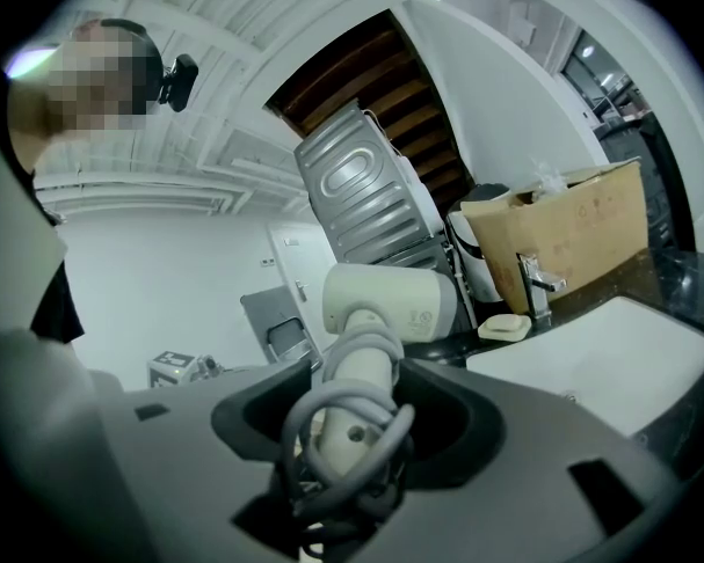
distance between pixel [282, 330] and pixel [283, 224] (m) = 1.77
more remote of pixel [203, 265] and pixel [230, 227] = pixel [230, 227]
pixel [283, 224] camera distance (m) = 2.71
